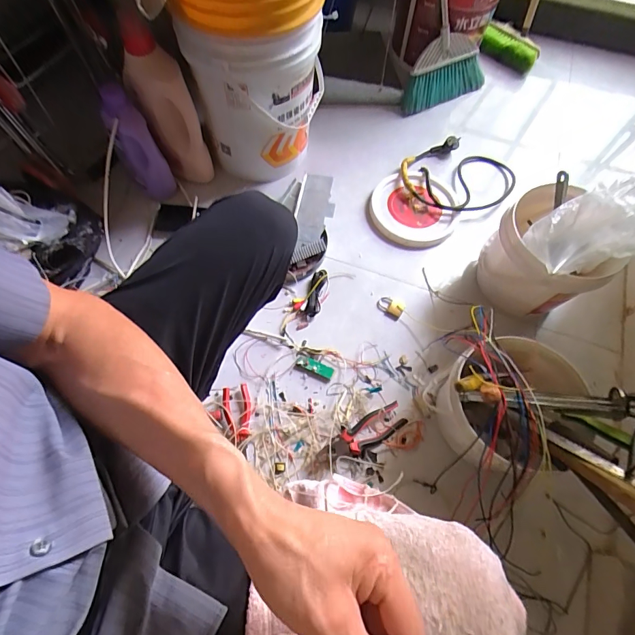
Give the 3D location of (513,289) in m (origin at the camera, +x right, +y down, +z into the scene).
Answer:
(0.396, -0.058, 0.821)

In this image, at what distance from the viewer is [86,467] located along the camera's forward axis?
0.278 meters

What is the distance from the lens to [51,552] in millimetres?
242

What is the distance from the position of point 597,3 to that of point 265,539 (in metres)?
1.849

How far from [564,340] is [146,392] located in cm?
91.8

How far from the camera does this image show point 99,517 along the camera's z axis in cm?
26.3

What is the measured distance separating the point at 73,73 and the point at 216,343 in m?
0.787

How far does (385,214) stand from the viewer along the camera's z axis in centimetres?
104.6

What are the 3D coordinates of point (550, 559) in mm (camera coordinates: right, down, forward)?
(404, 419, 711)

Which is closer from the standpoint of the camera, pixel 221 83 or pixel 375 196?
pixel 221 83

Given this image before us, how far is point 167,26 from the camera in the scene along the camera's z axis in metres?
0.732

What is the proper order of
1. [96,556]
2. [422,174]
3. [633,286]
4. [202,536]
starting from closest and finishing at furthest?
1. [96,556]
2. [202,536]
3. [633,286]
4. [422,174]

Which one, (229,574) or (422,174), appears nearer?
(229,574)

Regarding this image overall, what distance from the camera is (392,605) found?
0.231 metres

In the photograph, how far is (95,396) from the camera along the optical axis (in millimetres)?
296

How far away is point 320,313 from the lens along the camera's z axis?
0.900 metres

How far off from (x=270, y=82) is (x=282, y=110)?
7.7 cm

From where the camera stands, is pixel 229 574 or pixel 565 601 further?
pixel 565 601

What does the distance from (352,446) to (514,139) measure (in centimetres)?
161.5

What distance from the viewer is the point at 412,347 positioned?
88.5 cm

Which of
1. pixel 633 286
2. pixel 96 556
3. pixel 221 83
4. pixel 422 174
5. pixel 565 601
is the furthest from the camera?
pixel 422 174

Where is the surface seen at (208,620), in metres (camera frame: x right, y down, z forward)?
(-0.087, 0.238, 0.311)

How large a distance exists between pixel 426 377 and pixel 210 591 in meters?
0.625
